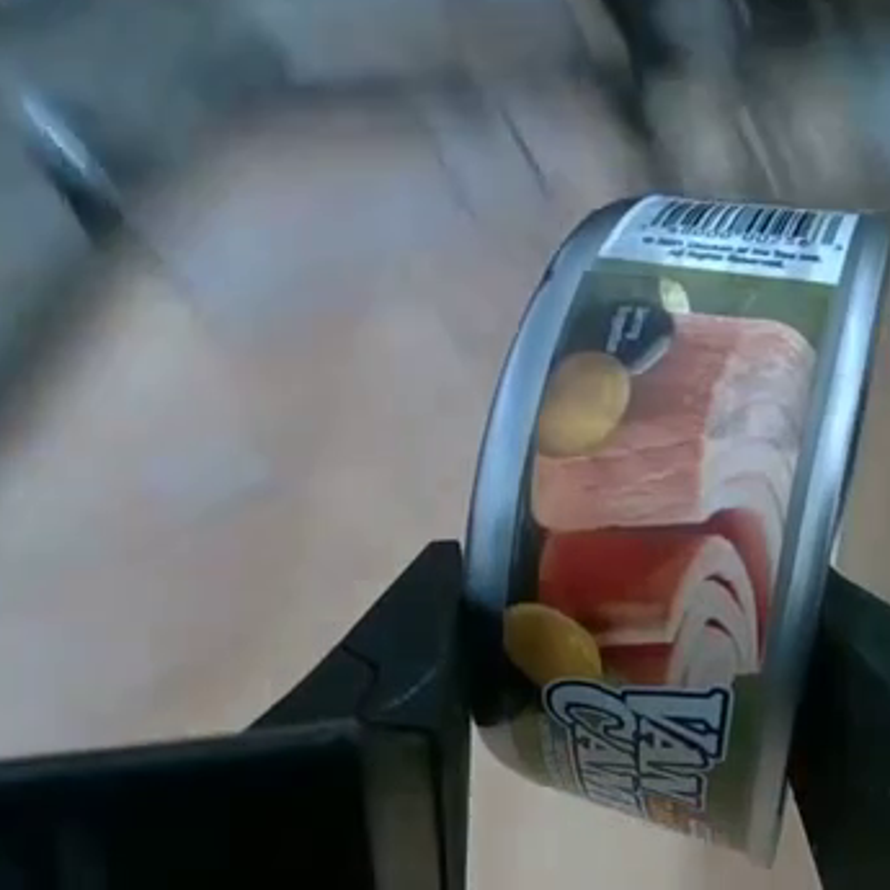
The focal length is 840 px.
(1) Find the depth of the can. Answer in a sentence.
Solution: It's roughly 8.2 centimetres from the lens.
(2) Before the grasp: does the can fit within a 8 centimetres grip aperture?
Solution: yep
(3) The can, length end to end? Tell me briefly.
Solution: Looks like 6.9 centimetres.
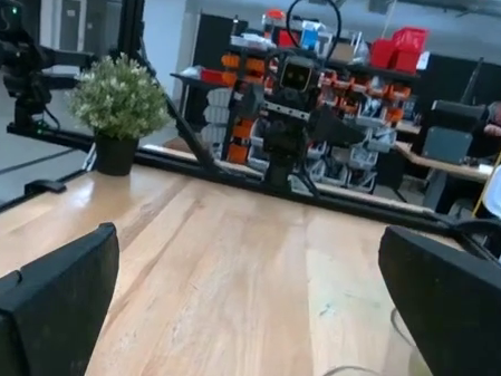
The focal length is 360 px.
(4) Find the depth of the plant. Answer in a sentence.
Solution: It's roughly 61.7 centimetres from the lens.
(5) Before the grasp: does the plant fit within a 9 centimetres grip aperture?
Solution: nope
